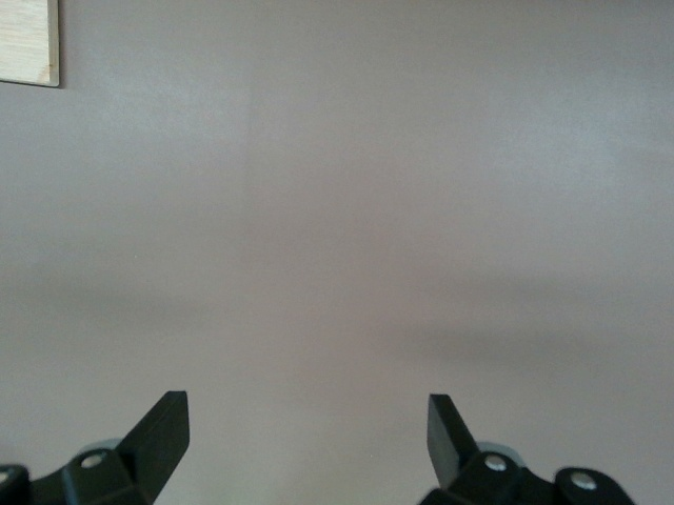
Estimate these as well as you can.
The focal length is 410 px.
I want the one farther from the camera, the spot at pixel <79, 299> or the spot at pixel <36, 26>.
spot at pixel <79, 299>
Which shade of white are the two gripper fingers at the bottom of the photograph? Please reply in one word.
Black
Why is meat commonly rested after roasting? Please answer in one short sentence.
Resting helps the meat retain its juices when it is carved.
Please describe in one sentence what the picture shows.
The picture shows two robotic fingers over a plain, greyish surface, with the corner of a pale wooden piece visible at the upper left.
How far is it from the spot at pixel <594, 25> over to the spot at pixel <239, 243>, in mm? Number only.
503
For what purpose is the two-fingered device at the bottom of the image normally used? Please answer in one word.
Grasping
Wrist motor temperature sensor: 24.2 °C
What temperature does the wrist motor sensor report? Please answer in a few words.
24.2 °C
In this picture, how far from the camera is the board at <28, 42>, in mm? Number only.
482
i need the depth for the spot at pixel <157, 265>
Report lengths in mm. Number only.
540
